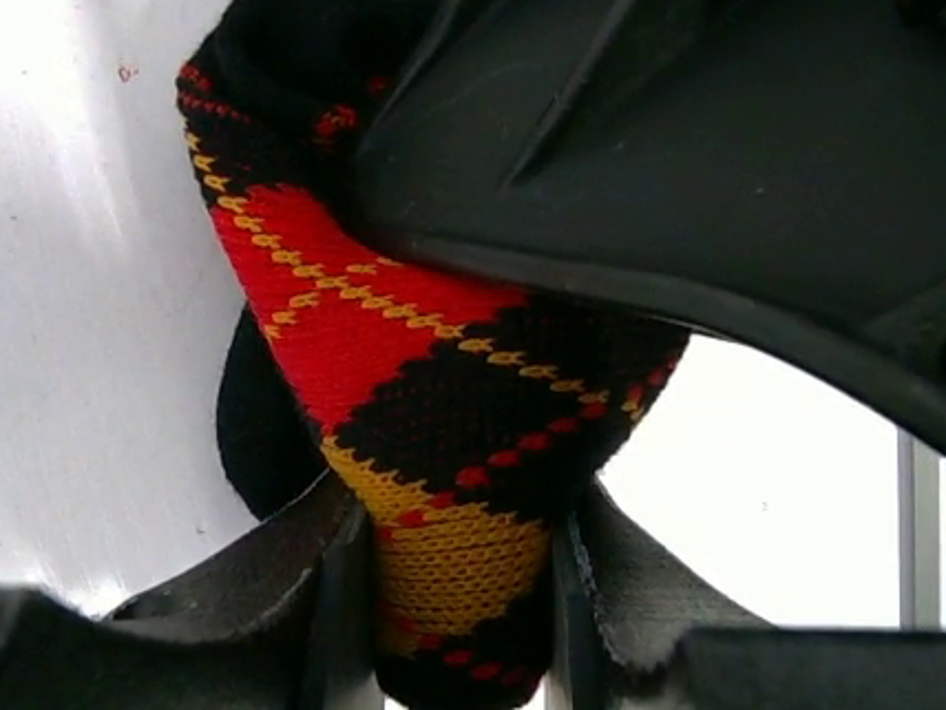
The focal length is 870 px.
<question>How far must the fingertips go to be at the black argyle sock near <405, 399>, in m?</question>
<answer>around 0.050 m</answer>
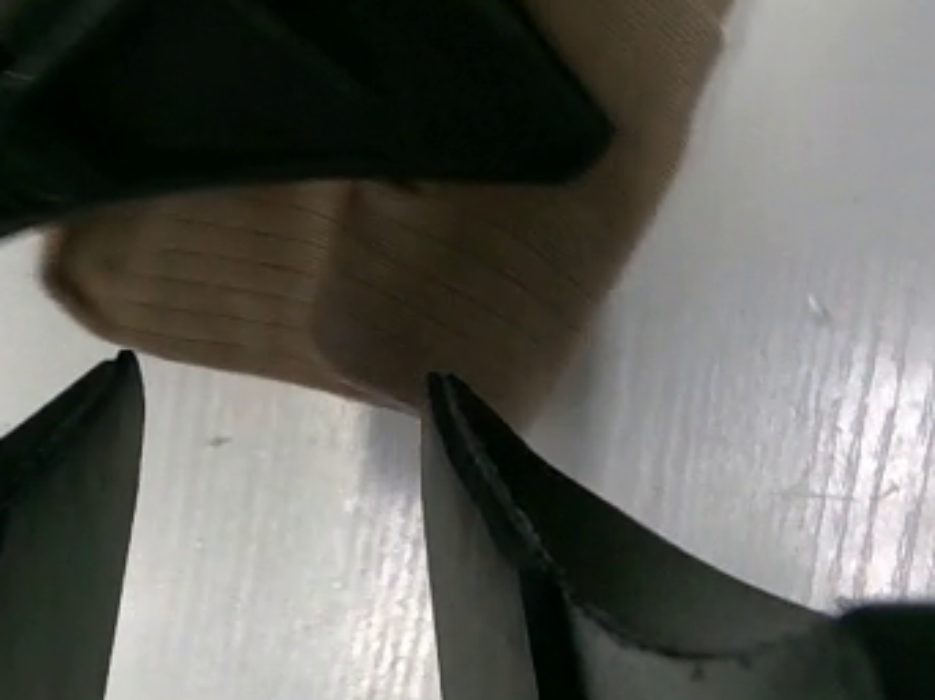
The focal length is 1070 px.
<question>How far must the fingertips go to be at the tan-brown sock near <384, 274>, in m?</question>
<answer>around 0.041 m</answer>
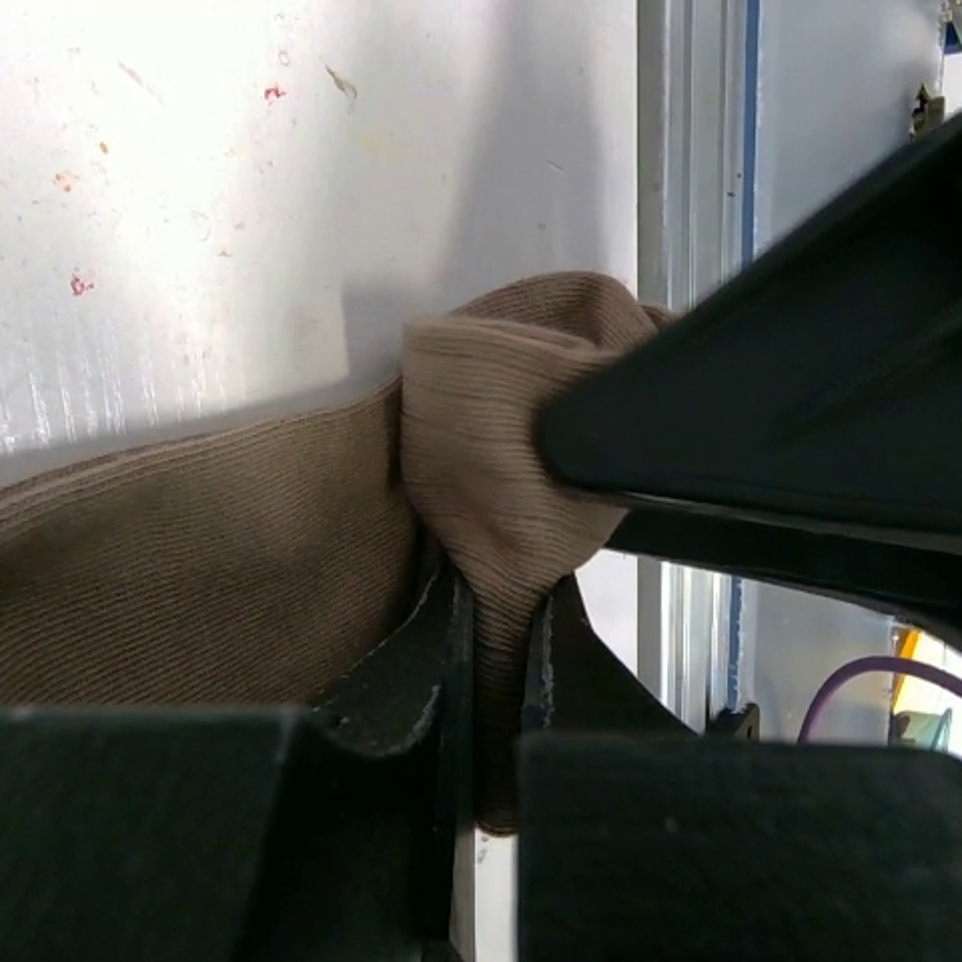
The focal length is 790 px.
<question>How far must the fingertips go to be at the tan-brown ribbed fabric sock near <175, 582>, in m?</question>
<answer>around 0.062 m</answer>
